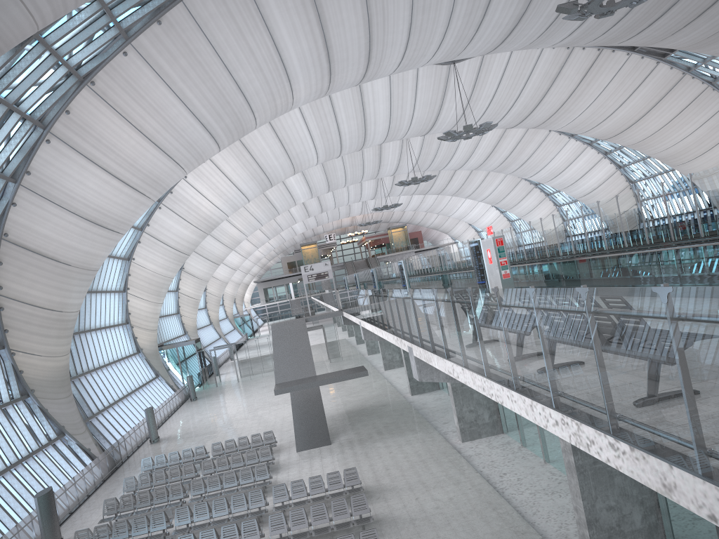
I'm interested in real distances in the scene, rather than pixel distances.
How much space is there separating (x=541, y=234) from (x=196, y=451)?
1611 centimetres

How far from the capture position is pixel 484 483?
1764 cm

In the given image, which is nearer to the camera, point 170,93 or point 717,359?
point 717,359

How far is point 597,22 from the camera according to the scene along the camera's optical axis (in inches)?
1232

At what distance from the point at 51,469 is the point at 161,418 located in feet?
45.5

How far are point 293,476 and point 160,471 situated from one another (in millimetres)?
5165

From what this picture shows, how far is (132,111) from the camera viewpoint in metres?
24.2

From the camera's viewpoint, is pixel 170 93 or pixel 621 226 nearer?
pixel 621 226

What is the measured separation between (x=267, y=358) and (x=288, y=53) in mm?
29931

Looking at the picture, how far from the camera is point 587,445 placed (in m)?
4.82

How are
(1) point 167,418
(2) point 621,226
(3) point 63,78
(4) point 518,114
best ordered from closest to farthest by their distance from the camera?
(2) point 621,226
(3) point 63,78
(1) point 167,418
(4) point 518,114

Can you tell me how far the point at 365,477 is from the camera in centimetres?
2024

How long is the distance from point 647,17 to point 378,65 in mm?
13701

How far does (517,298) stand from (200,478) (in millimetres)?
17802

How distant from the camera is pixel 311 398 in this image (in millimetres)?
28906

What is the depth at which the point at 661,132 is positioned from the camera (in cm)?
4900

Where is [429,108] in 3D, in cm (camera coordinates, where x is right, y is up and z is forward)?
(509, 1175, 4539)

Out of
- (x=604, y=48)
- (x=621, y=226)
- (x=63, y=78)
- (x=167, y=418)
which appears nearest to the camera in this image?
(x=621, y=226)

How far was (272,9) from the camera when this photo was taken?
2376 cm

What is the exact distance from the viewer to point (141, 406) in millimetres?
38702

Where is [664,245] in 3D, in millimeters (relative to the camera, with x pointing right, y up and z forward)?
(6572, 522, 13413)

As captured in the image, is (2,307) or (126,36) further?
(2,307)

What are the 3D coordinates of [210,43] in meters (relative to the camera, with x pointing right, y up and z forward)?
(-5.66, 8.57, 23.63)
